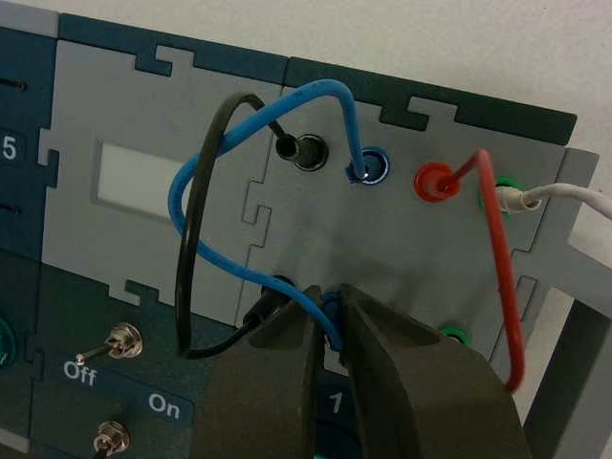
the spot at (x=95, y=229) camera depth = 17.9 centimetres.
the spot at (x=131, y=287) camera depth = 18.1 centimetres.
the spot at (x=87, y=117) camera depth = 17.0 centimetres.
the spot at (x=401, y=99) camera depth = 14.0 centimetres.
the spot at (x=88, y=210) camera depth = 17.8 centimetres.
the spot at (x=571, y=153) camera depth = 13.0 centimetres.
